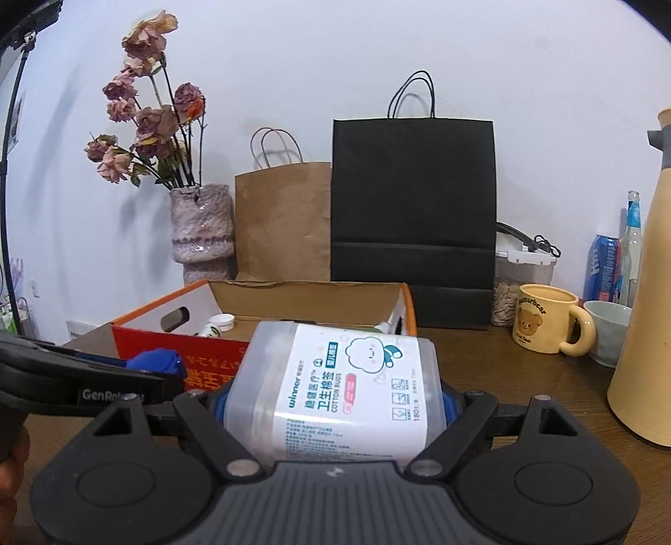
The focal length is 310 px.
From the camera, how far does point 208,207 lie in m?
0.537

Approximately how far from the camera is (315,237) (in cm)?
53.7

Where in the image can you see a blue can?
(604,268)

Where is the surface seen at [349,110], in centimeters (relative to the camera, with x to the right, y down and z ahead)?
(2.5, -37.3, 52.1)

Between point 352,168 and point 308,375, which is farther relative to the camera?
point 352,168

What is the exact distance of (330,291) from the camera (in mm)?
477

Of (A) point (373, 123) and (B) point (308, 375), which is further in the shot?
(A) point (373, 123)

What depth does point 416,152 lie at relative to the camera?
1.384 ft

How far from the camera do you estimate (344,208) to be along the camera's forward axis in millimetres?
471

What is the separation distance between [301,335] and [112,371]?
85 mm

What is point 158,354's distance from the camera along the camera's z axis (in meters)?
0.208

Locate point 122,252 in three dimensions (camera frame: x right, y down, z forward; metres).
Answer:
(-0.643, -0.153, 0.768)

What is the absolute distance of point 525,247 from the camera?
44.4cm

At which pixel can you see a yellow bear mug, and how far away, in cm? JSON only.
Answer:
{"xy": [545, 319], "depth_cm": 35.2}

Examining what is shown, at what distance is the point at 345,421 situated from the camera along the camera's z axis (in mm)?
96

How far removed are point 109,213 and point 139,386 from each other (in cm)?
92.9

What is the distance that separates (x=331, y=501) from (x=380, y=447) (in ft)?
0.167

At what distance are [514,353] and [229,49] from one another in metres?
0.848

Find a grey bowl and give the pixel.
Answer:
(608, 331)

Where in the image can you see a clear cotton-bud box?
(336, 386)

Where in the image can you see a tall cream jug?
(646, 336)
